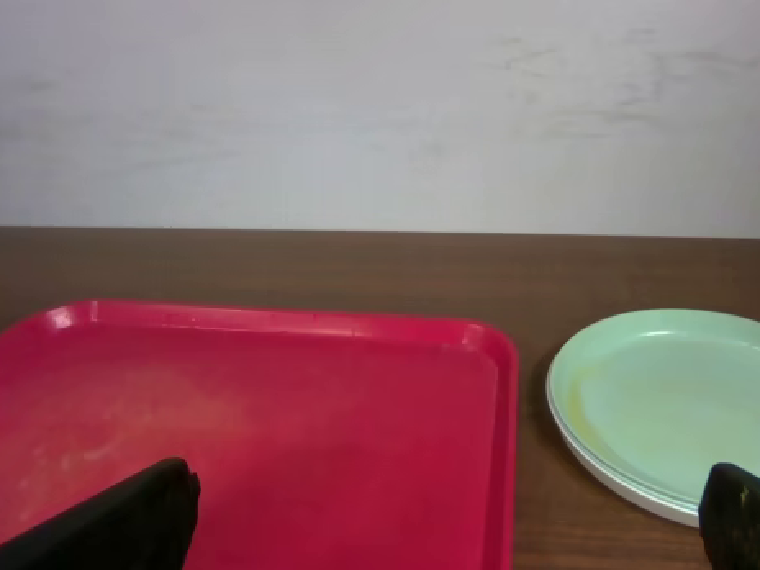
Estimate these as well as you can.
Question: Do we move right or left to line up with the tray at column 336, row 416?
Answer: Left.

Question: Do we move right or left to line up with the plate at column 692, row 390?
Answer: Right.

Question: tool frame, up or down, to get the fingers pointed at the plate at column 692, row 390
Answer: Down.

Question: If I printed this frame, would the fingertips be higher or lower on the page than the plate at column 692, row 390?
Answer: Lower.

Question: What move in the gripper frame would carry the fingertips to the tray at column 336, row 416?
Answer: 7.4 centimetres left / 15.2 centimetres down / 21.6 centimetres forward.

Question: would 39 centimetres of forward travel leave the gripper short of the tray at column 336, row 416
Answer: No.

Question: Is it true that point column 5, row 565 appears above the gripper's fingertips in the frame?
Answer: No.

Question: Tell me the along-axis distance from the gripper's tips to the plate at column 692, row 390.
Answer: 22.8 centimetres.

